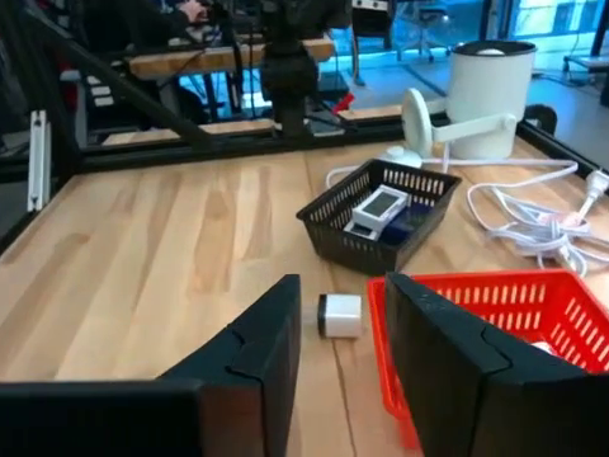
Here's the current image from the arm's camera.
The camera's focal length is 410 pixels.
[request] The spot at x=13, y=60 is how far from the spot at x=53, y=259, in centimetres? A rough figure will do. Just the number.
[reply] 31
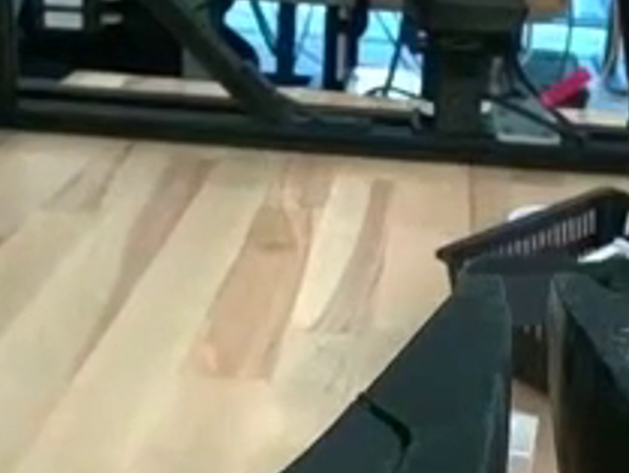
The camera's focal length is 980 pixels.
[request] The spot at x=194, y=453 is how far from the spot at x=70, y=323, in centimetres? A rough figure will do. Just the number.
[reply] 13
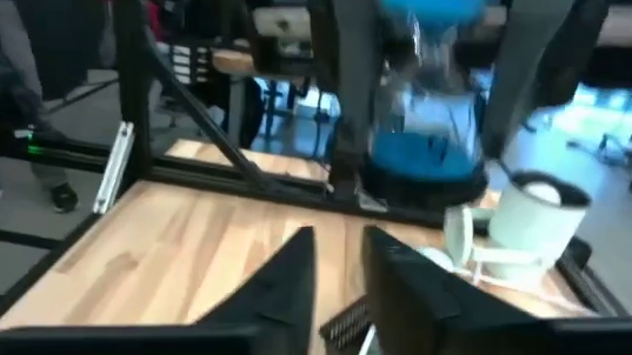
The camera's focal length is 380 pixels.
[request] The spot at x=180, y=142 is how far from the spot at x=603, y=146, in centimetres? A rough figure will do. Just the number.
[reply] 416
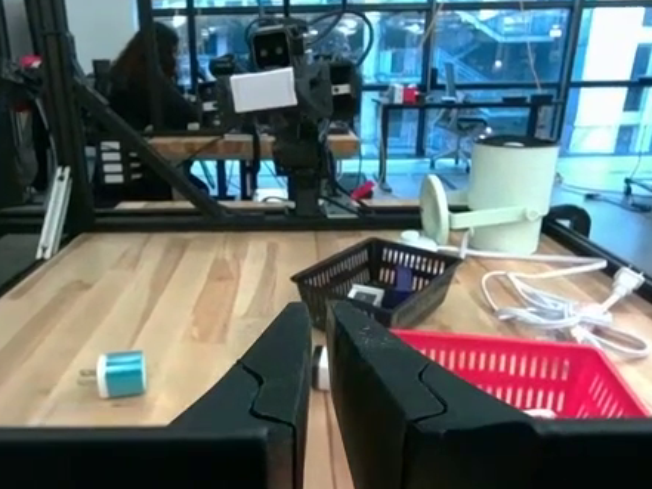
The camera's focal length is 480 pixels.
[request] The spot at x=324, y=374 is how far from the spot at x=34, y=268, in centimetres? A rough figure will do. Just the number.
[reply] 45
